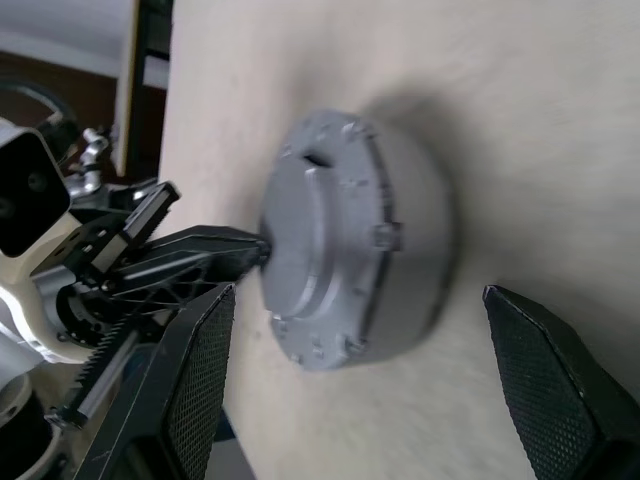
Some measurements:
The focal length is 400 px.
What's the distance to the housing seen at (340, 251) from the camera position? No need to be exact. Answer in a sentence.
The housing seen at (340, 251) lies at roughly 11 centimetres from the camera.
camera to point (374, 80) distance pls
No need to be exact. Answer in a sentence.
The distance from the camera to point (374, 80) is 15 centimetres.
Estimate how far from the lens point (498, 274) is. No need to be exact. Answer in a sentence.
Point (498, 274) appears at a camera distance of 10 centimetres.
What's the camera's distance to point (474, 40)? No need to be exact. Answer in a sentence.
Point (474, 40) lies at roughly 11 centimetres from the camera.
